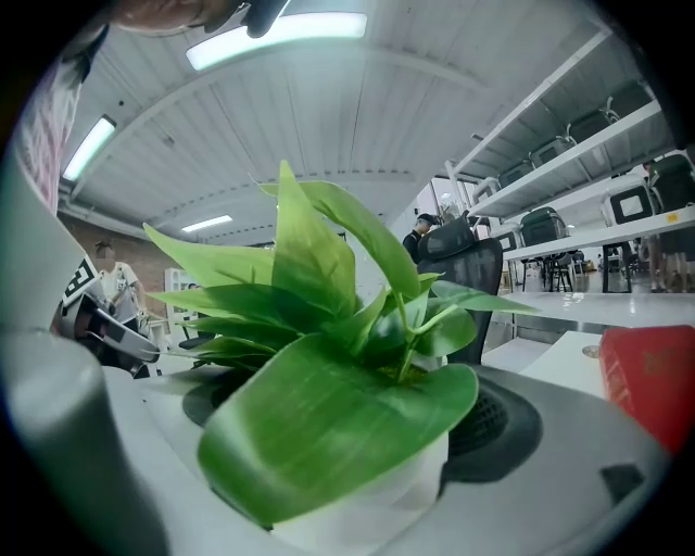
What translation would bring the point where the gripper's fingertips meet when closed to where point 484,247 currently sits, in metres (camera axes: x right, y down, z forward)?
(0.476, -0.167, 0.376)

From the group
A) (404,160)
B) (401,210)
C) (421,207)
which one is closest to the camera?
(404,160)

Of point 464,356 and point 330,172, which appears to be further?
point 330,172

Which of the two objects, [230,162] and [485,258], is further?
[230,162]

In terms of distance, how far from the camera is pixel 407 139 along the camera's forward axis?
1985mm

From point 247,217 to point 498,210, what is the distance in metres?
4.849

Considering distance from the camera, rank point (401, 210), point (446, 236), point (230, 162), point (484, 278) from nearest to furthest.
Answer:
point (484, 278) → point (446, 236) → point (230, 162) → point (401, 210)

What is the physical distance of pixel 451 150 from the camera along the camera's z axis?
2097mm

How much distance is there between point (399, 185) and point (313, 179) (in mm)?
1774

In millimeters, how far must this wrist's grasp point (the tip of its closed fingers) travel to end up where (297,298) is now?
50

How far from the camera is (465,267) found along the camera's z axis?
0.562m

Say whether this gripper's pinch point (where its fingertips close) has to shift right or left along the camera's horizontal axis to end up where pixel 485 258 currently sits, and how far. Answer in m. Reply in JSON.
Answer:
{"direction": "right", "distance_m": 0.469}

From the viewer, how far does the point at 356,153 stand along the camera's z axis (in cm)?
227.2

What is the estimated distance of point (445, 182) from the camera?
18.433 ft

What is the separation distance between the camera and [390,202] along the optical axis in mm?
3971

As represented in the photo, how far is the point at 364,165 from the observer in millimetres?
2586

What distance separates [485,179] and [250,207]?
4227 millimetres

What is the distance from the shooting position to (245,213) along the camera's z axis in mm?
3457

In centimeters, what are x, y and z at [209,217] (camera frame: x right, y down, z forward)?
(-343.6, -148.5, 310.2)

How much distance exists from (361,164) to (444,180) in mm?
5174

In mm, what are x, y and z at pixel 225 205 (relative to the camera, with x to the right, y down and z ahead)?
(-2766, -1612, 2915)

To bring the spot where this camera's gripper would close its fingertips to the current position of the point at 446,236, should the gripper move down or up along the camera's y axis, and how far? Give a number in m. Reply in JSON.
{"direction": "up", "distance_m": 0.245}

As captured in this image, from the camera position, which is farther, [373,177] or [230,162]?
[373,177]

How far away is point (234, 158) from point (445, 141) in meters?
3.263

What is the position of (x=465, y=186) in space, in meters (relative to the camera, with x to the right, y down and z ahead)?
(4.868, -3.988, 5.677)

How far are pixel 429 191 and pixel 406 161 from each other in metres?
3.809

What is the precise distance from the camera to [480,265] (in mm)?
492
